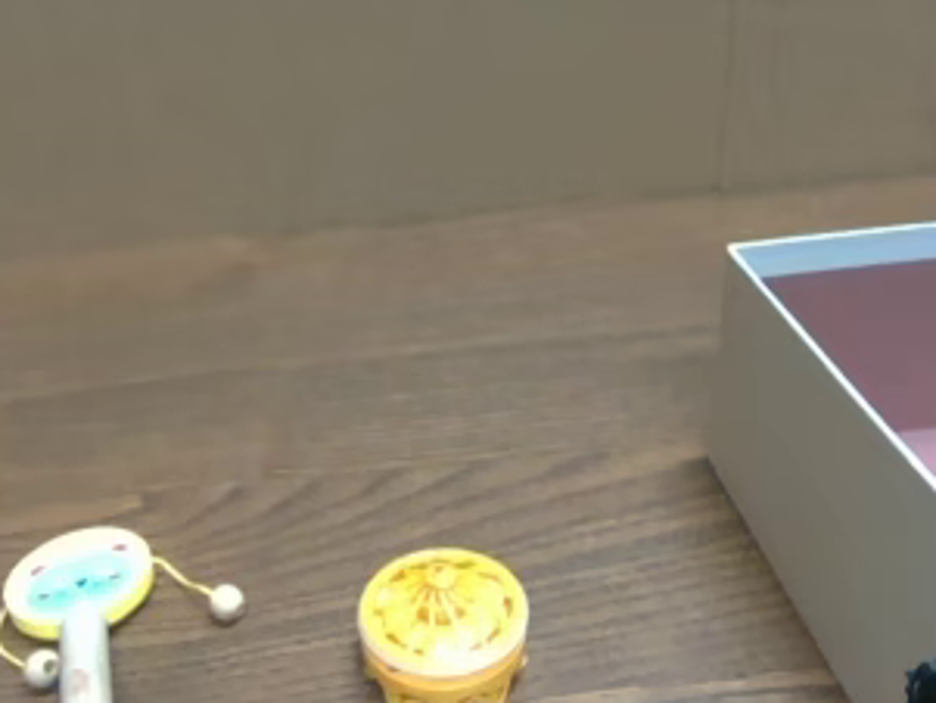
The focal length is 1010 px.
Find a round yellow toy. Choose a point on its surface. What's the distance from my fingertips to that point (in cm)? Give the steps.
Where the fingertips would meet: at (402, 694), depth ≈ 9.5 cm
Round yellow toy: at (443, 614), depth ≈ 30.5 cm
Forward = object depth − fingertip depth = 30.5 − 9.5 = 21.0 cm
Right of the fingertips ≈ 1.0 cm
Down from the fingertips ≈ 5.0 cm
Straight-line distance = √(forward² + right² + down²) = √(21.0² + 1.0² + 5.0²) = 21.6 cm
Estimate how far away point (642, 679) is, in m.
0.30
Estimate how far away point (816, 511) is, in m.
0.30
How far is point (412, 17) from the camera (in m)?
0.56
